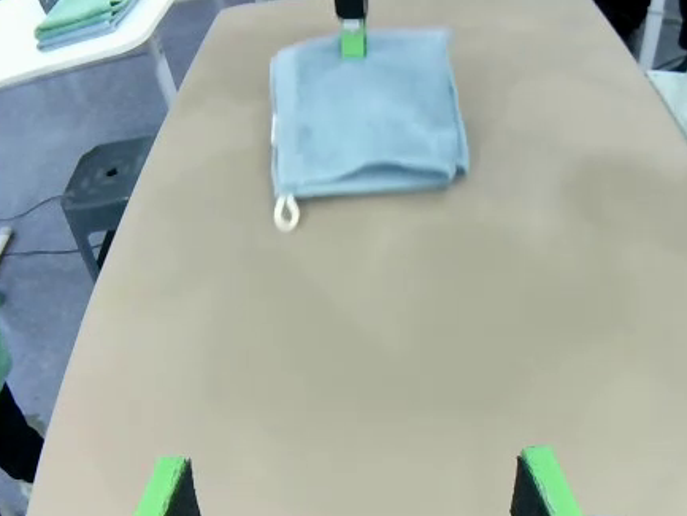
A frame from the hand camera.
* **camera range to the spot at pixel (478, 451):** 0.357 meters
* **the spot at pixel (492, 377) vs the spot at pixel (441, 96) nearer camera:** the spot at pixel (492, 377)
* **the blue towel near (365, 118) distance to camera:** 0.539 meters
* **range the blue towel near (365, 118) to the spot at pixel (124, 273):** 0.268 meters
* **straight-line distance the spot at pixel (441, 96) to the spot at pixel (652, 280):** 0.262 meters
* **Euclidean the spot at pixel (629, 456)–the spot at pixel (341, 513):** 0.197 meters
